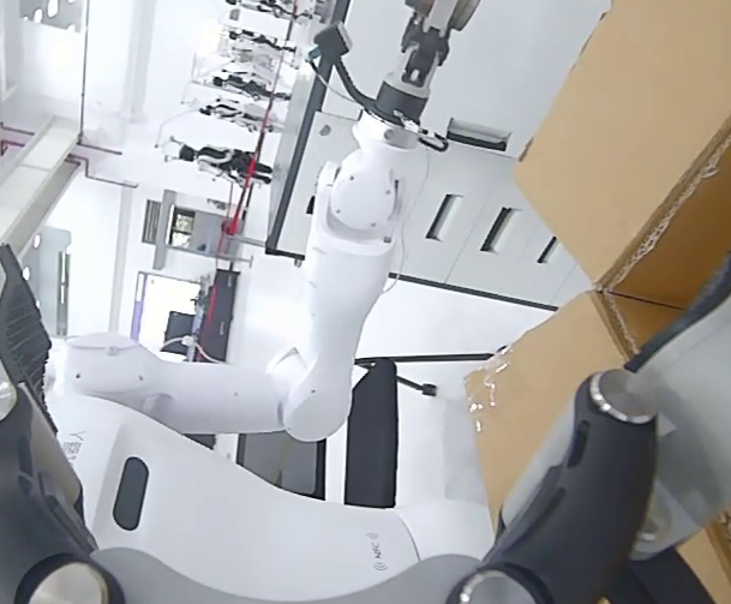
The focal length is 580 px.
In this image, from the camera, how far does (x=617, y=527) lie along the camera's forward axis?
76 millimetres

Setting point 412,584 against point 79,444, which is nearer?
point 412,584

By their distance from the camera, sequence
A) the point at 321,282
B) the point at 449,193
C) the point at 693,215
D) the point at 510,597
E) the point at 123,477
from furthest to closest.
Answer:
the point at 449,193 > the point at 321,282 > the point at 123,477 > the point at 693,215 > the point at 510,597

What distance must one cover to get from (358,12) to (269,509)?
74.4cm

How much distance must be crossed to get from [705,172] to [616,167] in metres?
0.057

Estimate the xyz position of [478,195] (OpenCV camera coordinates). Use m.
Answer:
(0.238, -0.213, 1.159)

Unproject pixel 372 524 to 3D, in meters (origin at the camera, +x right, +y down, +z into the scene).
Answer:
(0.011, 0.188, 0.579)

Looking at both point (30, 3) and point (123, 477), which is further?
point (30, 3)

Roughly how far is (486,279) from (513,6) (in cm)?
57.3

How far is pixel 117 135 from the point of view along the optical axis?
19.414 ft

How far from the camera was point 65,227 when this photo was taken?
19.154 ft

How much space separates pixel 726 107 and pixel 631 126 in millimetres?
64

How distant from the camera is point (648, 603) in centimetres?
9.2

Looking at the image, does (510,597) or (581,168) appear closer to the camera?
(510,597)

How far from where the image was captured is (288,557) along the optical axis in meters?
0.515

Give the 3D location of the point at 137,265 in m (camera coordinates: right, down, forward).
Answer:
(-2.268, -0.361, 6.025)

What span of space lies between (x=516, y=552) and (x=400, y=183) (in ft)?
2.048

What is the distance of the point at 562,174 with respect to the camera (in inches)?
15.42

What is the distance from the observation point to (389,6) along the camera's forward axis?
90.4 cm

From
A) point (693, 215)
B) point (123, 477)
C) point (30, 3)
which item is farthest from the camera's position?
point (30, 3)

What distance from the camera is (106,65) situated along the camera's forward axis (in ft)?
17.741

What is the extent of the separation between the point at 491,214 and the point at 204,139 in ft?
16.167

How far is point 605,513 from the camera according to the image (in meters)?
0.076
